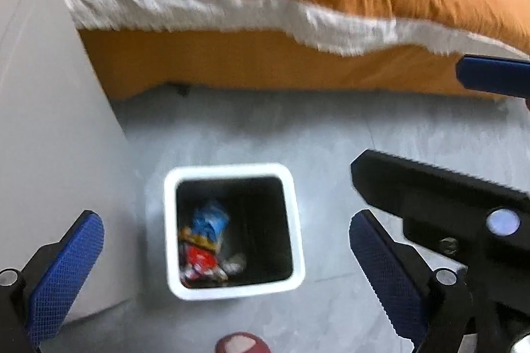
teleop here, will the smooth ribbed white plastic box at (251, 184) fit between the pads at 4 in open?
no
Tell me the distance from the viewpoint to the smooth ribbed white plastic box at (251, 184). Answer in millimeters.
approx. 543 mm
